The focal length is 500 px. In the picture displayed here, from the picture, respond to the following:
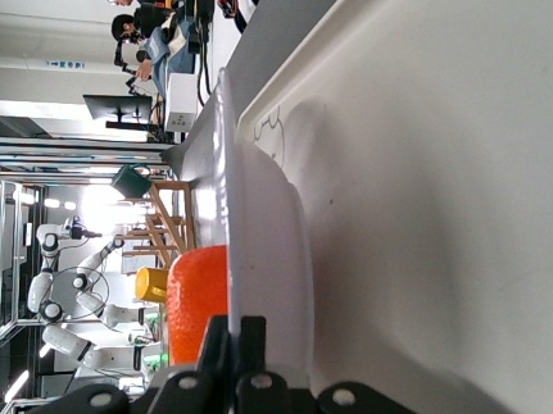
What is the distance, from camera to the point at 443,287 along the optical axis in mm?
148

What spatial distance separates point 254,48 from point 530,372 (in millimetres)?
391

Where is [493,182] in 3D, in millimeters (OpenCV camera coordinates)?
(55, -6, 127)

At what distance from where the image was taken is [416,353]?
162 mm

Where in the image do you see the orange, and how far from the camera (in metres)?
(200, 295), 0.198 metres

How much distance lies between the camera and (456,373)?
14.2 centimetres

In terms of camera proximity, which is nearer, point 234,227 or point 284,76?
point 234,227

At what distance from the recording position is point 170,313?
202mm

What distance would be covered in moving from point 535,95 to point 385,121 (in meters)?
0.07

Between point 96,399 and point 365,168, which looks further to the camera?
point 365,168

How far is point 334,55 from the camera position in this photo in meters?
0.24

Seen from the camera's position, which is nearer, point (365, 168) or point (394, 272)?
point (394, 272)

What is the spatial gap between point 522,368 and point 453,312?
28mm

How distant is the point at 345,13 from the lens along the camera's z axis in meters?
0.20

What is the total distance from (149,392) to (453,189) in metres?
0.10

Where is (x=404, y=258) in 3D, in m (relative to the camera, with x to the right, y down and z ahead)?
(0.043, 0.017, 0.170)

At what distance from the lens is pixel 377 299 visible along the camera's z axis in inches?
7.45

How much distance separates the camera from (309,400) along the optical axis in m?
0.12
